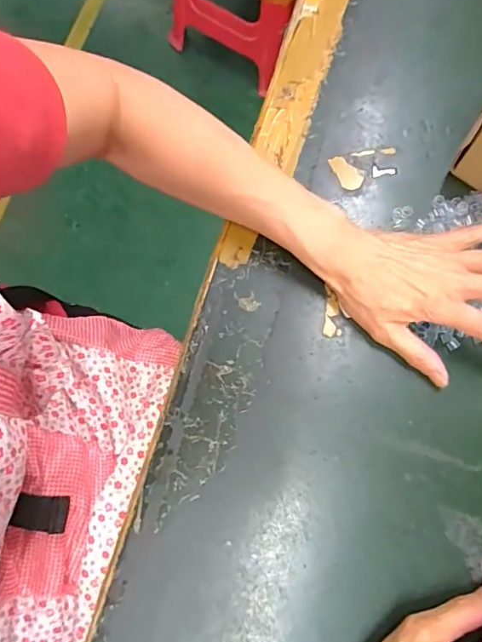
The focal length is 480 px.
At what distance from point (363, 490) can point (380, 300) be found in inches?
5.38

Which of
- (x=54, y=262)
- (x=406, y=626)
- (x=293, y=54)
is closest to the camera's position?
(x=406, y=626)

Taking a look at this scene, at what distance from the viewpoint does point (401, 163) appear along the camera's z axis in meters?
0.406

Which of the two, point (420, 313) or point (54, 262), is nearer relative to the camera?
point (420, 313)

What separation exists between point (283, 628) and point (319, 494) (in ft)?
0.290

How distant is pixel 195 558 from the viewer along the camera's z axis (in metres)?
0.334

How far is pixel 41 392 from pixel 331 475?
0.209 meters

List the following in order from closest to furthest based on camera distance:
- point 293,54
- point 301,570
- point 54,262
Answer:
1. point 301,570
2. point 293,54
3. point 54,262

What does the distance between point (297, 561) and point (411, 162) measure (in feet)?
1.085

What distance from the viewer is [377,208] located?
0.393 meters

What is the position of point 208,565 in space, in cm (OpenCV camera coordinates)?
(-2.1, 16.8, 33.3)

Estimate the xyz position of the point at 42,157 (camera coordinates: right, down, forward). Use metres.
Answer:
(-0.106, -0.088, 0.261)

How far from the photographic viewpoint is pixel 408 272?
338 mm

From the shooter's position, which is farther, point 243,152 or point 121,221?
point 121,221

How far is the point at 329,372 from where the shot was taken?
0.361m

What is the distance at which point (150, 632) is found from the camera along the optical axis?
0.324m

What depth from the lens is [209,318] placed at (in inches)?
14.65

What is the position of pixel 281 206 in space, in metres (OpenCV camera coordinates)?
(0.031, -0.084, 0.344)

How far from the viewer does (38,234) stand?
112.3 centimetres

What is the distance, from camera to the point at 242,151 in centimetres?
34.7

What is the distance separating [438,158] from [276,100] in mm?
152

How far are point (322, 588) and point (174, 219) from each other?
0.981 m

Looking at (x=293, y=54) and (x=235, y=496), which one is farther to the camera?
(x=293, y=54)
